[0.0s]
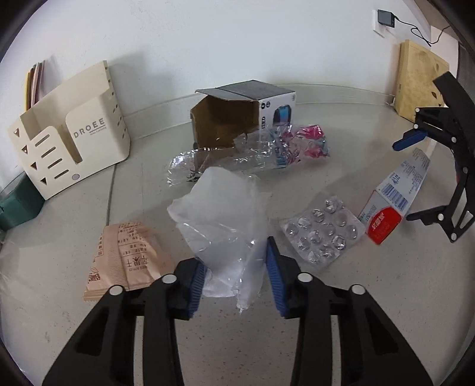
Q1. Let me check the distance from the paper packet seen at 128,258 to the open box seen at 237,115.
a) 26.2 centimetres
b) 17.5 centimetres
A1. b)

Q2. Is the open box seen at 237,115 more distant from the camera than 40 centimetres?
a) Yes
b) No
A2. b)

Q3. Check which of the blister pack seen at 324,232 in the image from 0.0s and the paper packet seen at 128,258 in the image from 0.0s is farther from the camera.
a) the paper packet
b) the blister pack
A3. b)

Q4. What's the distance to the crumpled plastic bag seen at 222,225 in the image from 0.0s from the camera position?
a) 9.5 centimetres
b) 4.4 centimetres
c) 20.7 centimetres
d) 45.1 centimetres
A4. a)

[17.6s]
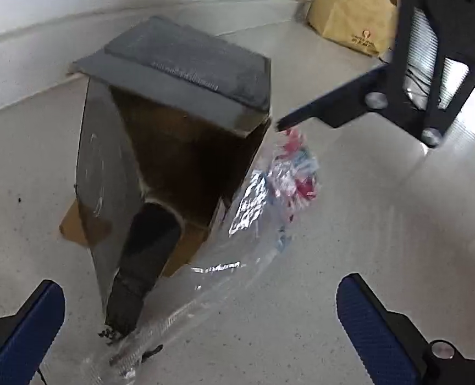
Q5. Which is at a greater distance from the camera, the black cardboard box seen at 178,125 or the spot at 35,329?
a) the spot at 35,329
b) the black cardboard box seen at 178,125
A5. b)

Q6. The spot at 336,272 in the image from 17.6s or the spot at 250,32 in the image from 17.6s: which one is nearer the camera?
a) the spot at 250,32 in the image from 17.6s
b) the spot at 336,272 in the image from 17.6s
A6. b)

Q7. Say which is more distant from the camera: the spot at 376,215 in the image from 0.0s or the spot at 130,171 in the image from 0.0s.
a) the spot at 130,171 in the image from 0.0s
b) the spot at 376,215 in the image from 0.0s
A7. a)

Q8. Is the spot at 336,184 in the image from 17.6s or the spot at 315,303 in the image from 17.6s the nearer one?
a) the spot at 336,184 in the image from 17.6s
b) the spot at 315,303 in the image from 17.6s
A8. b)

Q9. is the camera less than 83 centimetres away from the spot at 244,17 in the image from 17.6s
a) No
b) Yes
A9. b)

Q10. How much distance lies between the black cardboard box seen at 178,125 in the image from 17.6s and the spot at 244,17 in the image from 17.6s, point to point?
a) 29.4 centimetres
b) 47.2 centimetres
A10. b)

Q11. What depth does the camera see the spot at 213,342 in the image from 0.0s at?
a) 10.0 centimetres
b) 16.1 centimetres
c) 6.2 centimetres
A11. a)

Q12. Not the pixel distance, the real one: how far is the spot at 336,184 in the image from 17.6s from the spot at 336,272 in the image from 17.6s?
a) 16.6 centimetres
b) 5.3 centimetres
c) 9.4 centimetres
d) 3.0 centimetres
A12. c)

